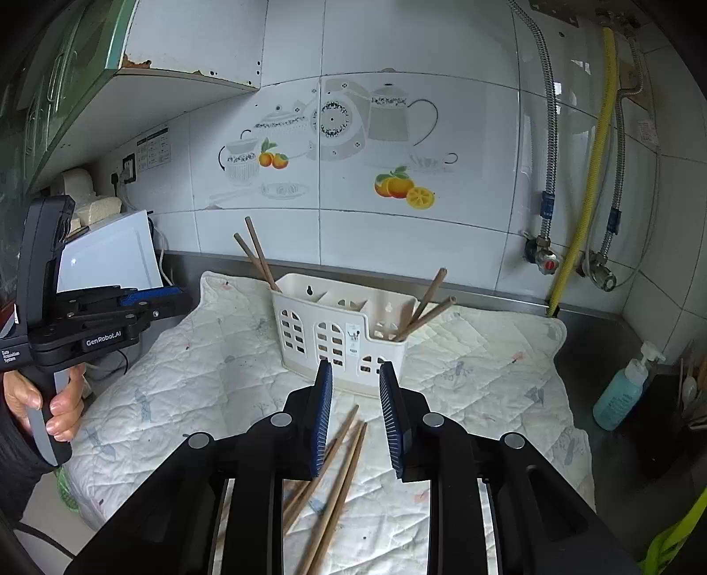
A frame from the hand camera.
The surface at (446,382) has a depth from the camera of 406 millimetres.
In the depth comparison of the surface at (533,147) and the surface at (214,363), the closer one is the surface at (533,147).
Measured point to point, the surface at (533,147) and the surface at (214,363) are 650 millimetres apart.
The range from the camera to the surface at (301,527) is 210 millimetres.
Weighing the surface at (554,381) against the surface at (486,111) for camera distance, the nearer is the surface at (486,111).
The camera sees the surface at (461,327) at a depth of 454 millimetres.
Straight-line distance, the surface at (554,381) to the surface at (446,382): 221 millimetres.
